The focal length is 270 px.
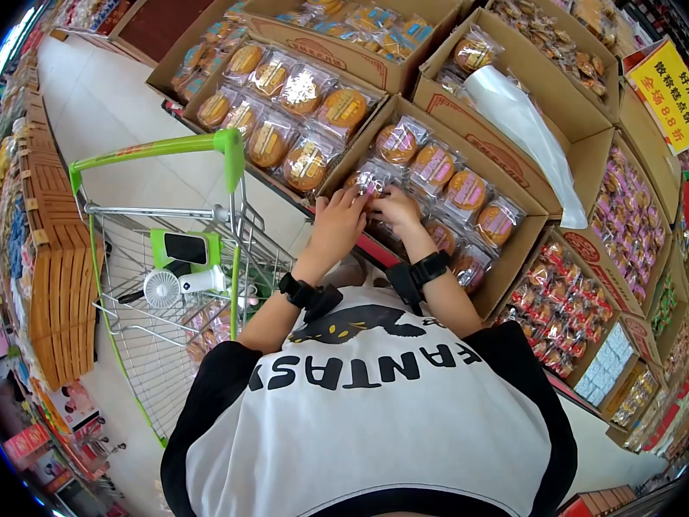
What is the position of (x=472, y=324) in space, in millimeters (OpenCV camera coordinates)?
(189, 100, 353)

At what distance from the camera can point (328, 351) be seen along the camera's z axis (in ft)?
0.804

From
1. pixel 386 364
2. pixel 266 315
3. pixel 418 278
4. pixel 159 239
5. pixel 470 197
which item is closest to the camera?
pixel 386 364

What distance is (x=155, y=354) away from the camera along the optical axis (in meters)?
0.708

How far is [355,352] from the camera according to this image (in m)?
0.245

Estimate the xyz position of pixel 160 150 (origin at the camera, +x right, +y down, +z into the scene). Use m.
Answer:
(-0.318, -0.179, 0.343)

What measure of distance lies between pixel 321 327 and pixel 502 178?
43.7 centimetres

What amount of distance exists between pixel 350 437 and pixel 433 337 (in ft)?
0.473

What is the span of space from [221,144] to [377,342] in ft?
1.041

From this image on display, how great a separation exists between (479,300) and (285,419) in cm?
45.8

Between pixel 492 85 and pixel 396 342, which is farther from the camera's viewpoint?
pixel 492 85

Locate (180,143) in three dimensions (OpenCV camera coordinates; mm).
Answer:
(-274, -186, 345)

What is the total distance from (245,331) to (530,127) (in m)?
0.528

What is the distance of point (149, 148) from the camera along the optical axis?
336mm

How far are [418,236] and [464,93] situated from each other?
0.308 metres

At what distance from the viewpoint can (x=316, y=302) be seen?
39.9cm

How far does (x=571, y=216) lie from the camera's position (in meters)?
0.249

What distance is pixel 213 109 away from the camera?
459mm

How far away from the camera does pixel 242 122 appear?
0.464 meters

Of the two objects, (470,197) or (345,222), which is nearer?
(345,222)

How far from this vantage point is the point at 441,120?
0.412 meters

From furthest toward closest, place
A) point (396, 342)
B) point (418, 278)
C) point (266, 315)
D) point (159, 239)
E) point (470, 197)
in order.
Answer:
point (159, 239)
point (470, 197)
point (418, 278)
point (266, 315)
point (396, 342)
